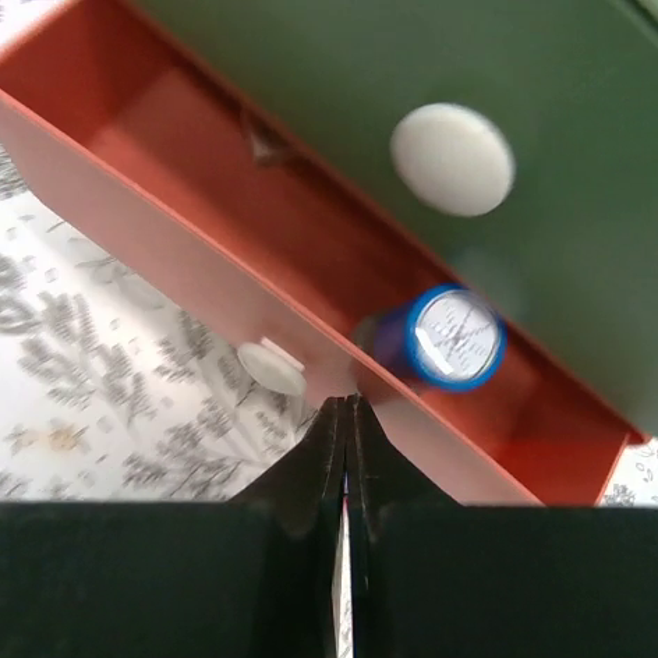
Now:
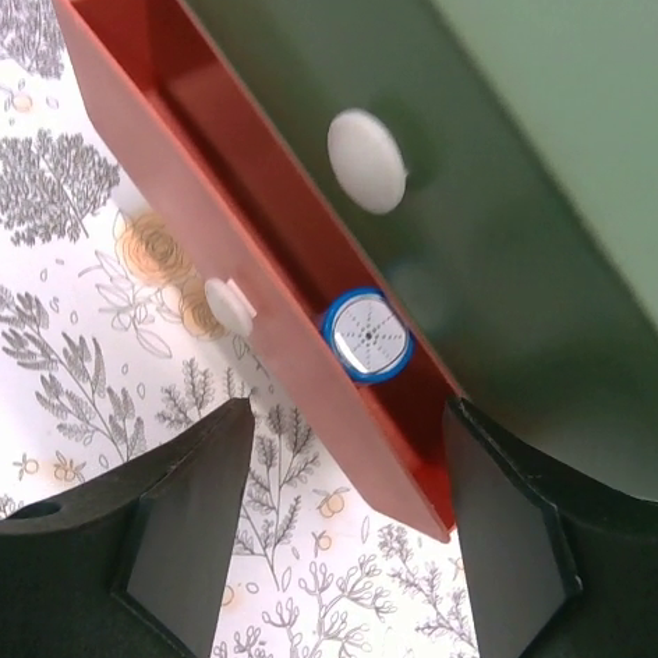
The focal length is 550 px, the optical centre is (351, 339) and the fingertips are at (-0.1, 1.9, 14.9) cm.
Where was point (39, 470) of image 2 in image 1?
[35, 442]
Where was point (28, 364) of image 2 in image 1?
[6, 330]
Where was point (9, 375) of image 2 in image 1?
out of view
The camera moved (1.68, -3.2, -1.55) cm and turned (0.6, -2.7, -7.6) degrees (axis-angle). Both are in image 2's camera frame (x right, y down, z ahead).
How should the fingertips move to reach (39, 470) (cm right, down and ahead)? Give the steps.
In image 1: (35, 442)
Lens distortion: small
Without the rotation = (35, 442) rotated by (-0.6, 2.7, 7.6) degrees = (57, 405)
Shift in y = 405 - 470 = -65 px
Pixels from centre = 405 - 339 = 66 px
Depth = (focal length * move down - pixels from centre * move ahead) / shift = (550 * (-3.2) - 66 * (-1.55)) / (-65) = (-1760 - (-102.3)) / (-65) = -1657.7 / (-65) = 25.5 cm
Right of the camera: about -14.7 cm
Down from the camera: about 6.2 cm
From the fingertips = (right, down, depth) - fingertips = (-14.7, 6.2, 25.5) - (-0.1, 1.9, 14.9) = (-14.6, 4.3, 10.6) cm
Between the fingers? no
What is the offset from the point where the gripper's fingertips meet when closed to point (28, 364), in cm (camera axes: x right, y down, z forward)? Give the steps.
In image 1: (6, 330)
Lens distortion: small
Without the rotation = (6, 330) rotated by (-0.6, 2.7, 7.6) degrees = (45, 293)
Shift in y = 293 - 364 = -71 px
Pixels from centre = 293 - 339 = -46 px
Depth = (focal length * move down - pixels from centre * move ahead) / shift = (550 * (-3.2) - (-46) * (-1.55)) / (-71) = (-1760 - 71.3) / (-71) = -1831.3 / (-71) = 25.8 cm
Right of the camera: about -15.4 cm
Down from the camera: about 1.2 cm
From the fingertips = (right, down, depth) - fingertips = (-15.4, 1.2, 25.8) - (-0.1, 1.9, 14.9) = (-15.3, -0.7, 10.9) cm
Between the fingers? no
